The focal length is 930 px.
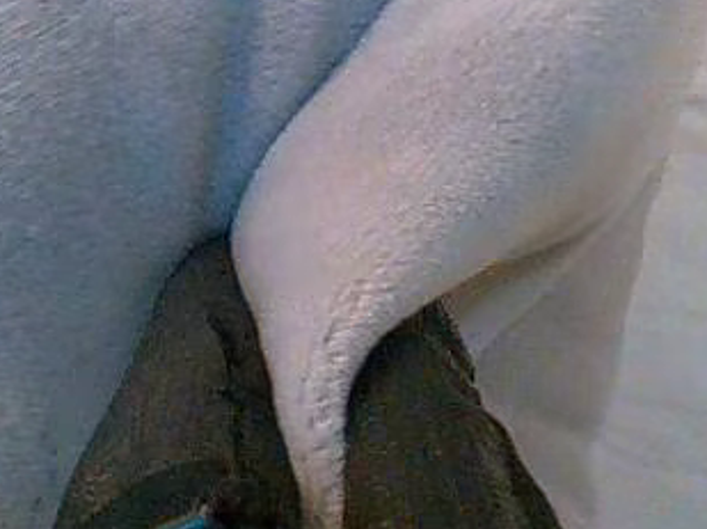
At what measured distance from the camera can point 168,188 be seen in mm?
83

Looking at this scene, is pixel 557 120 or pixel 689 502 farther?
pixel 689 502

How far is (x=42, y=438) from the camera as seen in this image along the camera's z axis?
0.246 feet

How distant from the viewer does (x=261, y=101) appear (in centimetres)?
8.7

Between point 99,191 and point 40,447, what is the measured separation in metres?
0.023

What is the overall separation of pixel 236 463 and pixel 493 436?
0.061 ft

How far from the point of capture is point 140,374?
0.068 m

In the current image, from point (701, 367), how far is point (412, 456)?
0.716 feet

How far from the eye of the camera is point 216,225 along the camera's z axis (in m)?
0.086

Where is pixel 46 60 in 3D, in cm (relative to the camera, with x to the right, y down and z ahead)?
(-2.6, -1.8, 7.6)

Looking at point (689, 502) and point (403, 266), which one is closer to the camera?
point (403, 266)

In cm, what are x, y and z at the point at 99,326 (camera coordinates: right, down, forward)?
(-2.2, 0.6, 8.0)

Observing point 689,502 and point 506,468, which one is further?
point 689,502

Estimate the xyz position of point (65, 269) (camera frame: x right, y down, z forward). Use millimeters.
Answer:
(-25, 0, 78)

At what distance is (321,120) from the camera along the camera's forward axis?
0.275ft

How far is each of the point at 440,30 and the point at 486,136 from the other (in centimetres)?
1.3

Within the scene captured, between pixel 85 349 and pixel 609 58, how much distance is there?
2.10 inches

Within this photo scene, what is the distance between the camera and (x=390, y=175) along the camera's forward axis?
0.251 ft

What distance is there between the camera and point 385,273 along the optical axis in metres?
0.071

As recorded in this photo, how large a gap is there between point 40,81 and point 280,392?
3.4cm

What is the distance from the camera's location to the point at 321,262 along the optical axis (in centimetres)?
7.3
